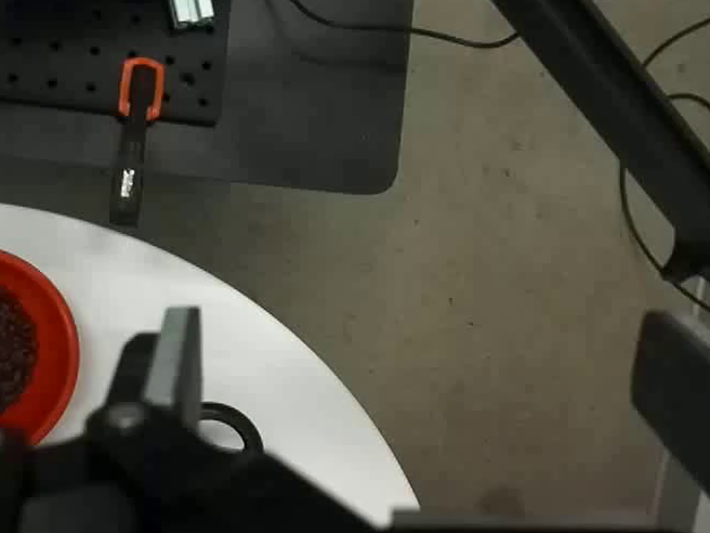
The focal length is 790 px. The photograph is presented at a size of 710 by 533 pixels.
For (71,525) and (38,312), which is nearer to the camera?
(71,525)

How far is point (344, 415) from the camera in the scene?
67.8 centimetres

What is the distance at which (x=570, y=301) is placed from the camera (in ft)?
5.191

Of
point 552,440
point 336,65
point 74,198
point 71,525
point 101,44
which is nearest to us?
point 71,525

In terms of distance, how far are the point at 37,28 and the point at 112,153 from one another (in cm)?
9.6

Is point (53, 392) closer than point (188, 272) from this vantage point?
Yes

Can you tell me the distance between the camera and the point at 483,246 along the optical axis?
4.997 ft

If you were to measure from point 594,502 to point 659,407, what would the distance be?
1.574m

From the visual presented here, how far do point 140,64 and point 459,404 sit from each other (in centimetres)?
112.9

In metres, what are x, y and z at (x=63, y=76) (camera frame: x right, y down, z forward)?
(-0.198, -0.129, 0.518)

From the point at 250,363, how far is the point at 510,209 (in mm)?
980

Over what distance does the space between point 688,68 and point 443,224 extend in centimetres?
59.4

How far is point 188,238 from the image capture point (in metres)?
1.357

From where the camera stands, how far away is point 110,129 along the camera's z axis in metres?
0.540

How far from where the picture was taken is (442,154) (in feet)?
4.890

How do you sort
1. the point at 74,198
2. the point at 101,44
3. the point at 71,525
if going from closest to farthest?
the point at 71,525
the point at 101,44
the point at 74,198

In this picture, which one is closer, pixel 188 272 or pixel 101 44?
pixel 101 44

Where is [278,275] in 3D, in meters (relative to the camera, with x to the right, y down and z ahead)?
(-0.137, 0.016, 1.408)

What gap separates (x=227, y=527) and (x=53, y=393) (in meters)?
0.530

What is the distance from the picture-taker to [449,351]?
4.961 ft

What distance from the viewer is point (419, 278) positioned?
1488mm

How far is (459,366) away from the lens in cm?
151.9

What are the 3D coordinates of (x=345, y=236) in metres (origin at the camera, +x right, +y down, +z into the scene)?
(-0.019, -0.054, 1.442)
